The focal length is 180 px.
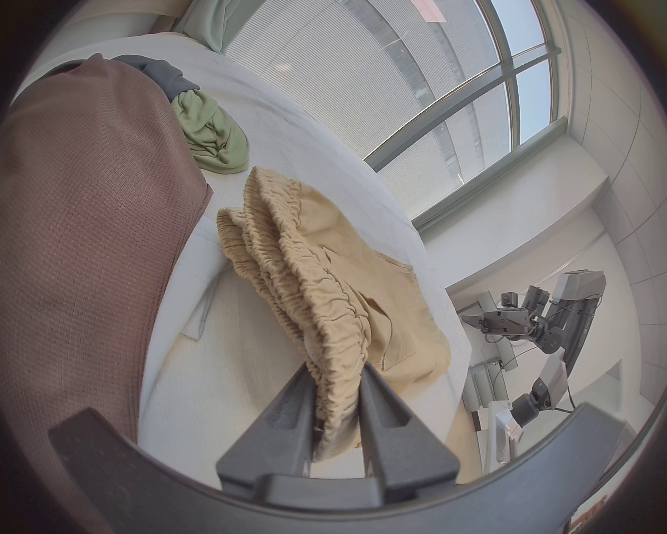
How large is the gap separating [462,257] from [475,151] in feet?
3.722

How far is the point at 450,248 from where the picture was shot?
1827 mm

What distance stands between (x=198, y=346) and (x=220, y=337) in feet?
0.053

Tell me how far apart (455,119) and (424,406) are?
1855 millimetres

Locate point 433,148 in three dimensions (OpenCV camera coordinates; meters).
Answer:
(0.880, -1.043, 1.277)

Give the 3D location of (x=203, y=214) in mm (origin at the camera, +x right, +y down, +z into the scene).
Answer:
(-113, -46, 133)

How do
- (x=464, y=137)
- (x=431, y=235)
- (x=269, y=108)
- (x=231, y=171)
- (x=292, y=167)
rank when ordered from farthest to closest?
1. (x=431, y=235)
2. (x=464, y=137)
3. (x=269, y=108)
4. (x=292, y=167)
5. (x=231, y=171)

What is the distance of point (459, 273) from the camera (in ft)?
5.721

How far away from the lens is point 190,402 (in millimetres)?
70

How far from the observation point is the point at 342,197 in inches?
15.56

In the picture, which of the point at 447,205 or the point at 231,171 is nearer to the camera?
the point at 231,171

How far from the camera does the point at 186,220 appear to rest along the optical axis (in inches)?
4.01

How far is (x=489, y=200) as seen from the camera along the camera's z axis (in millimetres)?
1541

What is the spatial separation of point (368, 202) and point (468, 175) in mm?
1918

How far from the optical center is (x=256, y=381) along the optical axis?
0.346 ft

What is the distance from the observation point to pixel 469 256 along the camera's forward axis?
5.517 feet

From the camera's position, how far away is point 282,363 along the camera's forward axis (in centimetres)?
12.8

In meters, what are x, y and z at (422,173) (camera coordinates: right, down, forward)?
(0.872, -0.911, 1.518)

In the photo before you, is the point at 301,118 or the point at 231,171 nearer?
the point at 231,171

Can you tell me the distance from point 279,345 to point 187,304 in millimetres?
76

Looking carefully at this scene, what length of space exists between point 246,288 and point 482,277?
2.656 meters

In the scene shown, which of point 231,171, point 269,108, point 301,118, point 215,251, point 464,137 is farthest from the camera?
point 464,137

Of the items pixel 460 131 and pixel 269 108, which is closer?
pixel 269 108
